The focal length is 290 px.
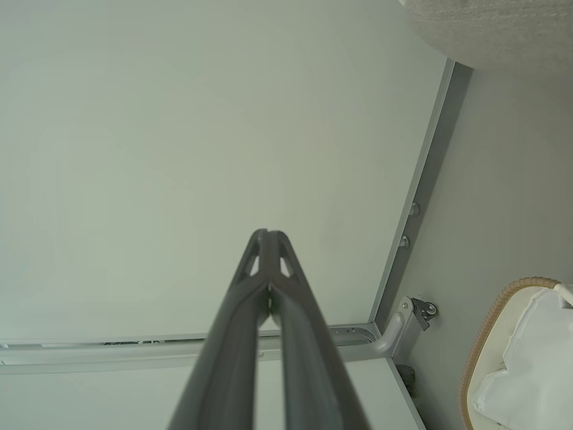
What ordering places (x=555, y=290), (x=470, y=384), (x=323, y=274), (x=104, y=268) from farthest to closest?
(x=323, y=274) → (x=104, y=268) → (x=470, y=384) → (x=555, y=290)

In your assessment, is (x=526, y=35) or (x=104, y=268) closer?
(x=526, y=35)

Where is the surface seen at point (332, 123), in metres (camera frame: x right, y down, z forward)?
(0.097, -0.193, 0.627)

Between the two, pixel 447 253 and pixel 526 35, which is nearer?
pixel 526 35

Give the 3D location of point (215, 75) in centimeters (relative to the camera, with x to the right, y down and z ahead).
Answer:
(-13.4, -26.5, 54.4)

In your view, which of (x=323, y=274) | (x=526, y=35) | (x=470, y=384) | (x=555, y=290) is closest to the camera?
(x=526, y=35)

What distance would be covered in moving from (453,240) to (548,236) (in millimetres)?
215

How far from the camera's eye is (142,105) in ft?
1.775

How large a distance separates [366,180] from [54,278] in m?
0.815

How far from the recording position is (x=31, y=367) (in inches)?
27.25

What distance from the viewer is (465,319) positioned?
26.46 inches

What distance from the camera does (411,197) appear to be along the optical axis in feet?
2.460

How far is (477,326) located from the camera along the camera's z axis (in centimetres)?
63.8

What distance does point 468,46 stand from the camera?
25.5 cm

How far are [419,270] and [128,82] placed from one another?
82.8cm

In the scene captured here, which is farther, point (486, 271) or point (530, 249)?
point (486, 271)

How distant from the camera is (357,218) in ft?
2.490

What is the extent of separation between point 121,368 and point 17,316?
0.331 metres

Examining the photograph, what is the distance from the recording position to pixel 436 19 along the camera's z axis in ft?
0.853

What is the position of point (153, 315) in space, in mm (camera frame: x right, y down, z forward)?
(-378, 285, 798)

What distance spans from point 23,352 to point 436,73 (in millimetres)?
1218

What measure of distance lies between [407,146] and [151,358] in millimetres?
846

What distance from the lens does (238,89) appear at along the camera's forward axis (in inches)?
22.23
